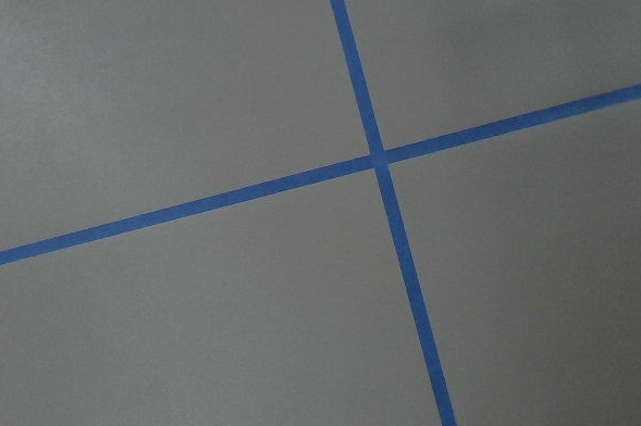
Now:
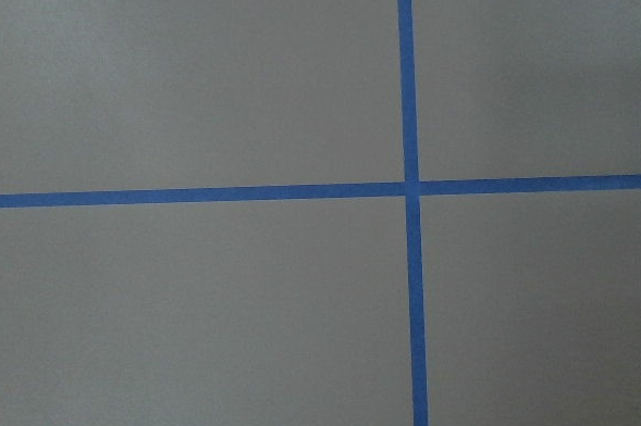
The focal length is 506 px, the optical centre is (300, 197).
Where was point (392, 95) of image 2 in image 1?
[340, 73]
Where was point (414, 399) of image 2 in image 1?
[426, 362]
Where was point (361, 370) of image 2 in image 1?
[370, 345]
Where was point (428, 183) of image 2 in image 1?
[393, 150]
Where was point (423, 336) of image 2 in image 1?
[422, 299]
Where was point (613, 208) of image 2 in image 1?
[577, 133]
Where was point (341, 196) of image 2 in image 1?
[312, 182]
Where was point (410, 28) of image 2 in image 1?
[343, 5]
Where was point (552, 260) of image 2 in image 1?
[529, 197]
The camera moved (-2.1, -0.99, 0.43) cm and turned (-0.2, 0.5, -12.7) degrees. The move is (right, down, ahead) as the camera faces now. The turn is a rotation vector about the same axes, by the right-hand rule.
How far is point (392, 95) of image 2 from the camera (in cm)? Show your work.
Same point in image 1: (340, 73)
Lens distortion: small
With the camera's turn undone = (340, 73) rotated by (0.2, -0.5, 12.7) degrees = (362, 83)
Parallax in x = 362 - 392 = -30 px
Pixels from centre = 362 - 300 = 62 px
Depth = (focal length · move right - pixels from centre · move ahead) / parallax = (506 · (-2.1) - 62 · 0.43) / (-30) = (-1062.6 - 26.66) / (-30) = -1089.26 / (-30) = 36.3 cm
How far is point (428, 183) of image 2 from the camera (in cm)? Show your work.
Same point in image 1: (393, 150)
Lens distortion: small
With the camera's turn undone = (393, 150) rotated by (0.2, -0.5, 12.7) degrees = (397, 169)
Parallax in x = 397 - 428 = -31 px
Pixels from centre = 397 - 300 = 97 px
Depth = (focal length · move right - pixels from centre · move ahead) / parallax = (506 · (-2.1) - 97 · 0.43) / (-31) = (-1062.6 - 41.71) / (-31) = -1104.31 / (-31) = 35.6 cm
